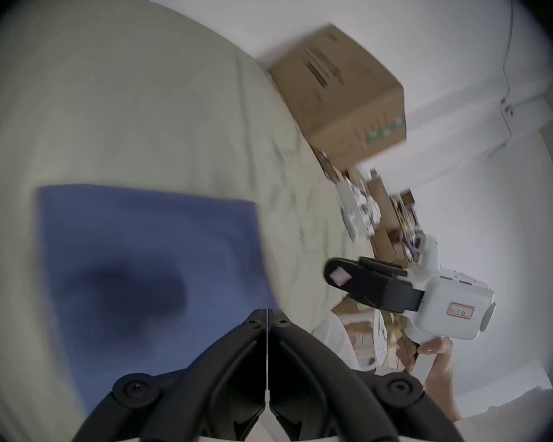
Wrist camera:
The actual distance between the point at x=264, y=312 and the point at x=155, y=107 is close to 28.9cm.
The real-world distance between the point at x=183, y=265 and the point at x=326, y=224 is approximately 44.2cm.
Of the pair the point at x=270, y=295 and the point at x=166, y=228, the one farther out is the point at x=270, y=295.
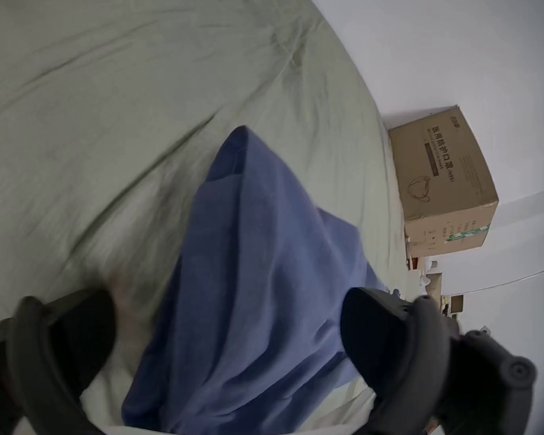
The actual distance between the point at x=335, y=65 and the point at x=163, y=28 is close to 50.6cm.
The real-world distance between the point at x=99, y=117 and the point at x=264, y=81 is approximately 15.9cm.
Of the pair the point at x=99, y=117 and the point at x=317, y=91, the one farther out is the point at x=317, y=91.
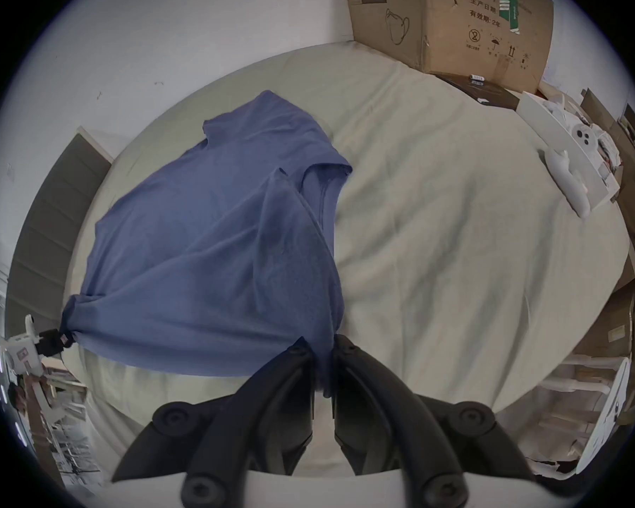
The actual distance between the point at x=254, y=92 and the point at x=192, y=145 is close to 20.8cm.
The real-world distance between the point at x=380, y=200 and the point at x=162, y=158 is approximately 50.7cm.
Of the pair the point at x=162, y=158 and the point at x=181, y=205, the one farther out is the point at x=162, y=158.
